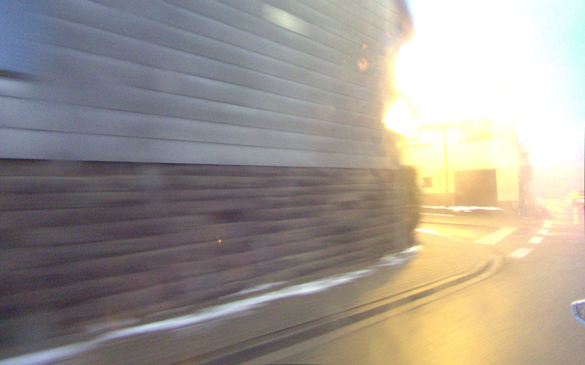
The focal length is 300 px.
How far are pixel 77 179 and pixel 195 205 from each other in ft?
4.18

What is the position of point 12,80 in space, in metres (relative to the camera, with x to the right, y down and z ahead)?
(-2.58, -0.92, 2.74)

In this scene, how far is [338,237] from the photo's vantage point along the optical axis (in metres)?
5.56

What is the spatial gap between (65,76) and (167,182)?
140 cm

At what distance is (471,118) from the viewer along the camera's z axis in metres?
20.4

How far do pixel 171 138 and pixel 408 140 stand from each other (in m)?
21.6

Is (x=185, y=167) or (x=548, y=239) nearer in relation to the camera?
(x=185, y=167)

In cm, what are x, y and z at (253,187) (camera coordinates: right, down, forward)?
(-61, 4, 442)

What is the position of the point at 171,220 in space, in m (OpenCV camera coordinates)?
(-1.49, 0.42, 3.63)

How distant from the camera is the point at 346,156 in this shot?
19.1 ft

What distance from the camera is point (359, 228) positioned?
6.04 m

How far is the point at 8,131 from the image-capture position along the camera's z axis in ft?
8.89

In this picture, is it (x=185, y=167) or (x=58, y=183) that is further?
(x=185, y=167)

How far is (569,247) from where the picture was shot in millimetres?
7723

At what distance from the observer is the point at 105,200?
10.4 feet

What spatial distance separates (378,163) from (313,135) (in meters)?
1.99

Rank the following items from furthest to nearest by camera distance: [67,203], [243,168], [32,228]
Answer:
[243,168]
[67,203]
[32,228]

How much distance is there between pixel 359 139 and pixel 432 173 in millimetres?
17792

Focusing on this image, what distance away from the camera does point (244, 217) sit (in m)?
4.33

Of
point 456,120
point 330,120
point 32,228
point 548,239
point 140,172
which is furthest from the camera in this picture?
point 456,120

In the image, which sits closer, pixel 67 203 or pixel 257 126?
pixel 67 203

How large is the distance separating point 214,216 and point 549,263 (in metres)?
6.82

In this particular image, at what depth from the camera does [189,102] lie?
3803mm
